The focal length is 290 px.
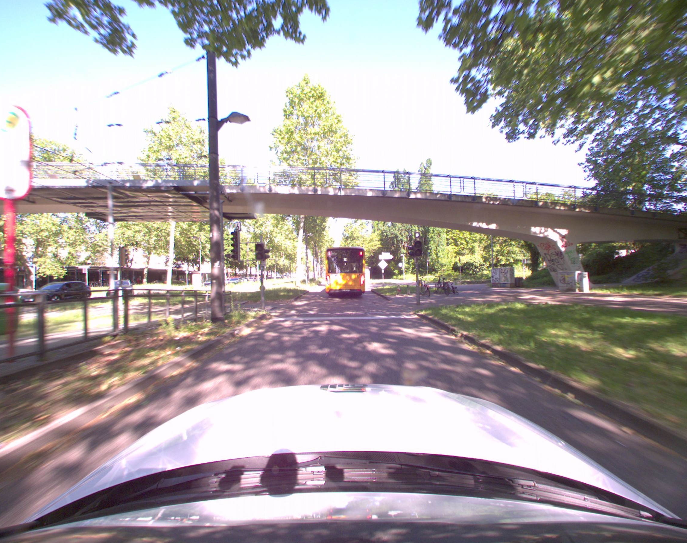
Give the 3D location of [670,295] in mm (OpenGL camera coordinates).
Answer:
(12292, -879, -11154)

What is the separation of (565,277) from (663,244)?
11908mm

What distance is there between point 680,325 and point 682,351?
82.6 inches

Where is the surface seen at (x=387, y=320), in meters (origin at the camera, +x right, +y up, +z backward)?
(1.46, -1.62, -9.72)

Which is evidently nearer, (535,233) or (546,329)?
(546,329)

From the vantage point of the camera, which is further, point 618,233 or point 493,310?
point 618,233

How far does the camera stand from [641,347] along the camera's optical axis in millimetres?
4750

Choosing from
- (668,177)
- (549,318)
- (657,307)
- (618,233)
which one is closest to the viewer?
(549,318)

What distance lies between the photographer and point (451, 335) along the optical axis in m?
7.22

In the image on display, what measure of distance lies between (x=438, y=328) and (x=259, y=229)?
47.7 meters

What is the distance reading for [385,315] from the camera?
35.6 feet

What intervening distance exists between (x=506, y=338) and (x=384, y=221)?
12.1m

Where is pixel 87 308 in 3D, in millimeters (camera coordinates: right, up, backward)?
(-4371, -617, -4926)

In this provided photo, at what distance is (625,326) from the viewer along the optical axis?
240 inches

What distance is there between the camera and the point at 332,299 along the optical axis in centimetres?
1861

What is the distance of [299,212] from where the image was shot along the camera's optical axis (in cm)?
1585

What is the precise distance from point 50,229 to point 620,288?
5513 cm

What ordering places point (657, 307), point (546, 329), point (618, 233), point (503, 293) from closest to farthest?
1. point (546, 329)
2. point (657, 307)
3. point (503, 293)
4. point (618, 233)

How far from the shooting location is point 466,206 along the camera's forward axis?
50.5 feet

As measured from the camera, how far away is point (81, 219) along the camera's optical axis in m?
40.7

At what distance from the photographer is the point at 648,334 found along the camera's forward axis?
5390 mm

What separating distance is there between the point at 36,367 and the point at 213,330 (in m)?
3.67

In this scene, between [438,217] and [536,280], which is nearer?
[438,217]
